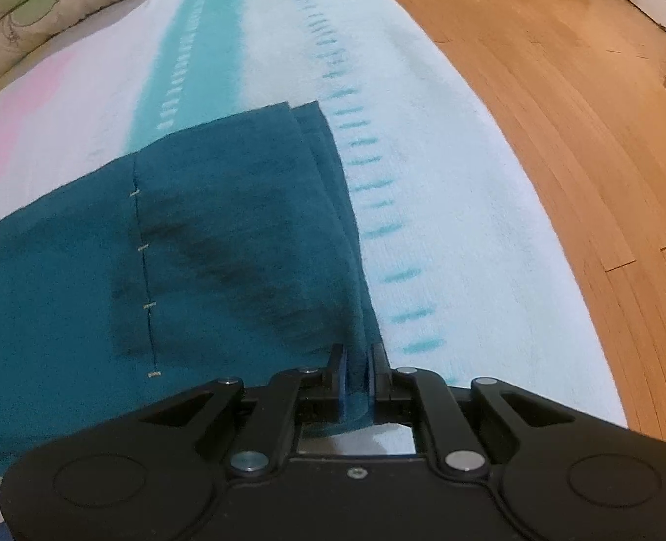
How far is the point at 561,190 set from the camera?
116.9 centimetres

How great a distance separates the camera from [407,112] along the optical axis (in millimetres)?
221

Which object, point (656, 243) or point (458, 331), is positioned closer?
point (458, 331)

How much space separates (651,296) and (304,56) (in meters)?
1.400

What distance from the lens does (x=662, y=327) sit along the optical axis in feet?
2.984

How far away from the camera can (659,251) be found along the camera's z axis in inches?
40.02

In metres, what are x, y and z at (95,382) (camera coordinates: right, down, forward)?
(-0.127, 0.058, 0.158)

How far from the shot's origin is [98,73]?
0.348m

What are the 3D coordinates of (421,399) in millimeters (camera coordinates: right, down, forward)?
(20, 30, 80)

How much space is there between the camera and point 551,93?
1.383 meters

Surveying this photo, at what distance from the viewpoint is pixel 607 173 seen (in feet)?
3.831

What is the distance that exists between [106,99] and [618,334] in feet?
4.643

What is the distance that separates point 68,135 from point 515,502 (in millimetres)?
443

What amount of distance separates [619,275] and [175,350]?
4.566 ft

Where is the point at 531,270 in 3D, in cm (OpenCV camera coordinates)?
(9.9, 0.0, 16.5)

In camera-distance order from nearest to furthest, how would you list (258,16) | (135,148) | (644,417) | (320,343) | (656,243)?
(320,343), (135,148), (258,16), (644,417), (656,243)

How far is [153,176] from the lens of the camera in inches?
8.15

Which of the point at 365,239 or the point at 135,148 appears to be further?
the point at 135,148

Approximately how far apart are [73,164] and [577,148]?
1649 mm

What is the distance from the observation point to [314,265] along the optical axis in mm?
166

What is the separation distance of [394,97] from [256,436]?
0.230m

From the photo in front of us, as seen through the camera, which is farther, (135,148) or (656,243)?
(656,243)

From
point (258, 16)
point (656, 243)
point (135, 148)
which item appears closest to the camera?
point (135, 148)
